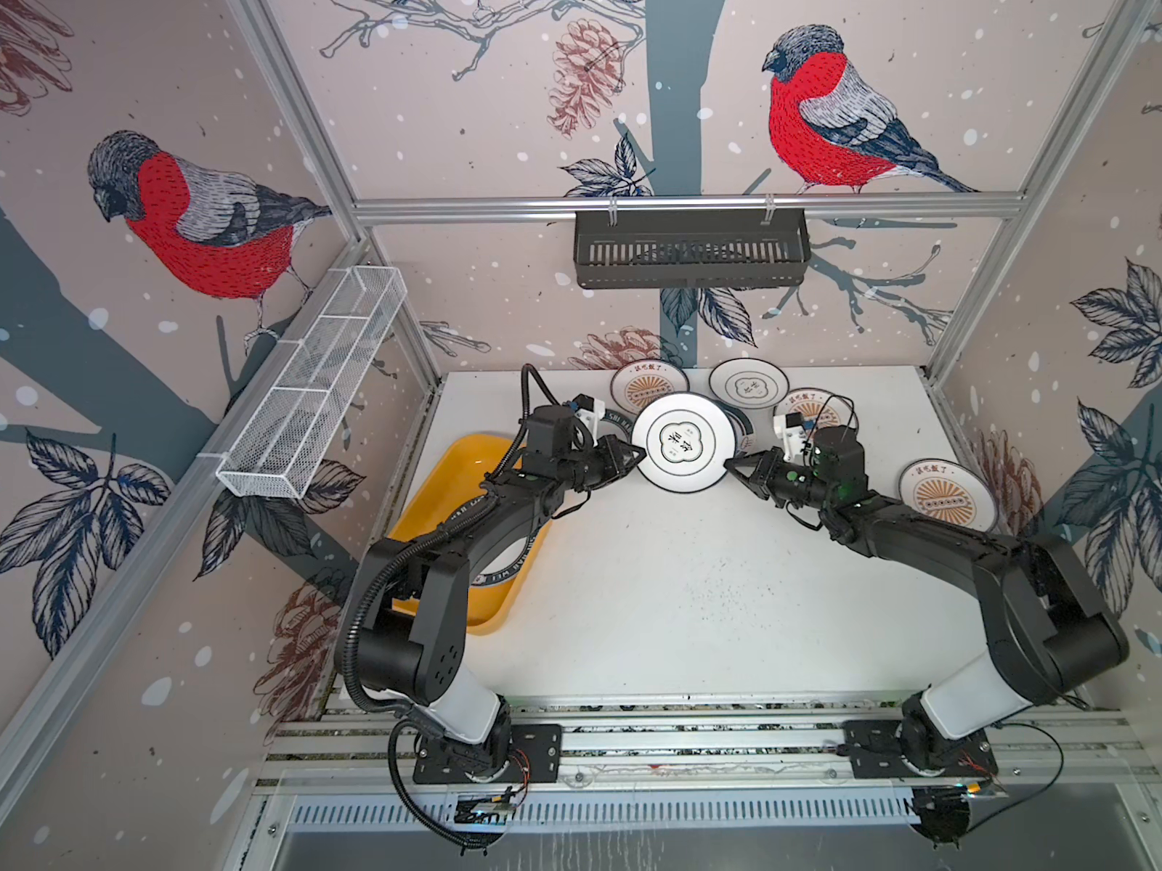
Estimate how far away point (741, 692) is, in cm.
81.1
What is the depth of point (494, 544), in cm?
57.2
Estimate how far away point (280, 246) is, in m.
0.805
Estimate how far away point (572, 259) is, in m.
0.874
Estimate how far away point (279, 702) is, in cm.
77.6
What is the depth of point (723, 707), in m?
0.809
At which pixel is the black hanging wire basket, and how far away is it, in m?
(613, 248), 0.952 m
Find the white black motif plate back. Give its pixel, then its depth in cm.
(741, 382), 119.9 cm
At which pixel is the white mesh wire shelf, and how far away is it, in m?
(283, 440), 0.719 m
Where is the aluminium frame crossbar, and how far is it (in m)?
(606, 206), 0.911 m
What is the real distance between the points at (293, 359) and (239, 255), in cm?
15.3
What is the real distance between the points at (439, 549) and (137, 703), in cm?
41.9
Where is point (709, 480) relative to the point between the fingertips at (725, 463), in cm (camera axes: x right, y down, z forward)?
-2.9, 2.8, -0.9
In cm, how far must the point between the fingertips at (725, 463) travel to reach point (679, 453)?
7.9
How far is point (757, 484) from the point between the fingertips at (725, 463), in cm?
9.7
